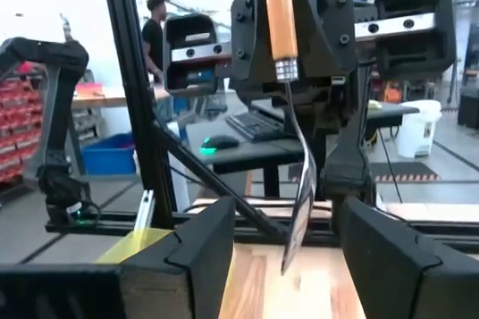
how far do I still have to push forward to be even with the orange handle @ (286, 33)
[1] 51 millimeters
[2] 33 millimeters
-> 1
Would the tool's pointing direction hit within 40 millimeters of the orange handle @ (286, 33)?
[1] No
[2] Yes
-> 1
